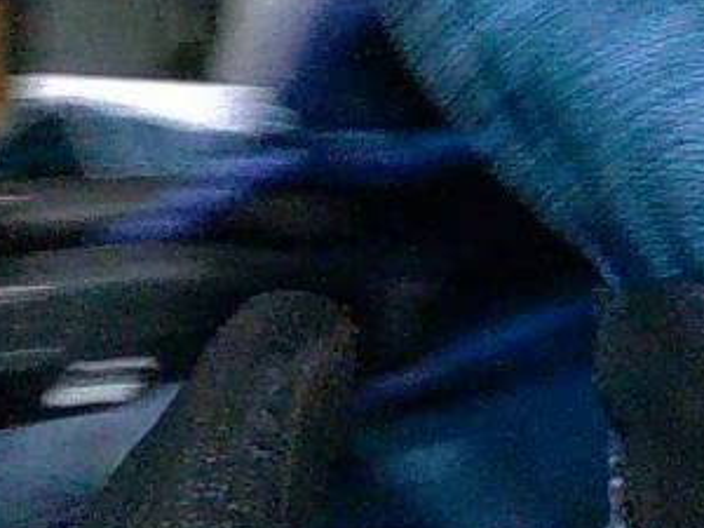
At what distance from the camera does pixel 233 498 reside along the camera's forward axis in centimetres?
6.7

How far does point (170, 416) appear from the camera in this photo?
0.076m

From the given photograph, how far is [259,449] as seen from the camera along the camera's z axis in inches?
2.83

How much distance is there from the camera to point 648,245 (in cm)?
10.0

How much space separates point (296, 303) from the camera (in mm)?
96

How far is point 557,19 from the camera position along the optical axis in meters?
0.109

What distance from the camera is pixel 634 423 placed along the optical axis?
8.7cm

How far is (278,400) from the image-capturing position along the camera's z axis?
0.077 metres

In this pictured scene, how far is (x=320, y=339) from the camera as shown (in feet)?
0.294
